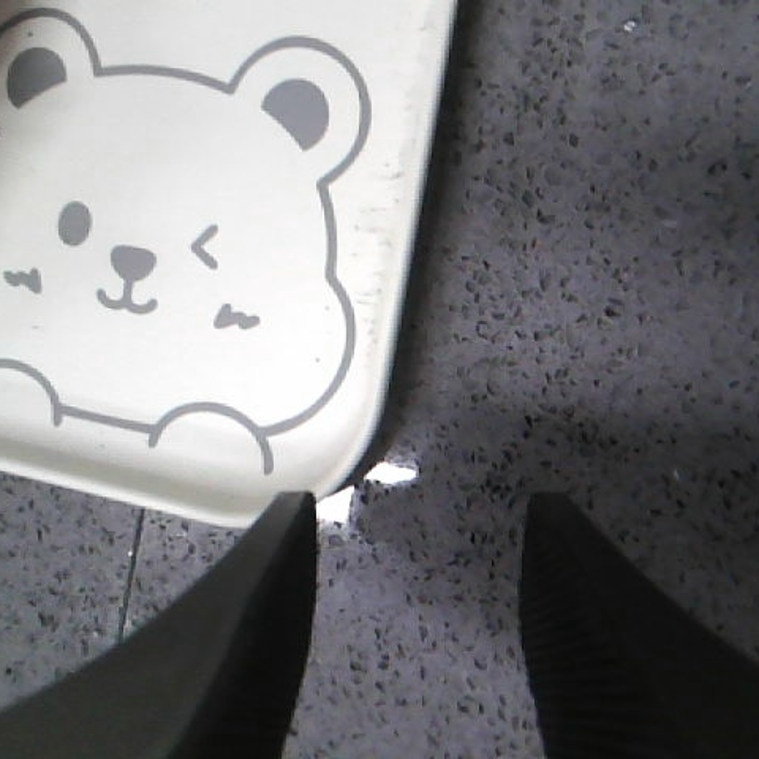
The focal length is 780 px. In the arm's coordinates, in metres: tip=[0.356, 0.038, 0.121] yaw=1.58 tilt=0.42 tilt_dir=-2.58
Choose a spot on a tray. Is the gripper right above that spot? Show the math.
Tray: at (168, 190)
Where the gripper would land: (479, 485)
Gap right in the picture ≈ -0.078 m
Gap up in the picture ≈ 0.069 m
Picture right, in the arm's axes = (cos(yaw), sin(yaw)) = (cos(1.58), sin(1.58)) = (-0.009, 1.000)
Picture up, in the arm's axes = (-sin(yaw), cos(yaw)) = (-1.000, -0.009)
Move = gap right * picture right + gap up * picture up = -0.078 * (-0.009, 1.000) + 0.069 * (-1.000, -0.009) = (-0.068, -0.079) m
New position = tip + move = (0.356, 0.038) + (-0.068, -0.079) = (0.288, -0.041) m
Length of the move = sqrt((-0.068)^2 + (-0.079)^2) = 0.104 m
Lined up (within 0.02 m)? 0.104 >= 0.02, so no
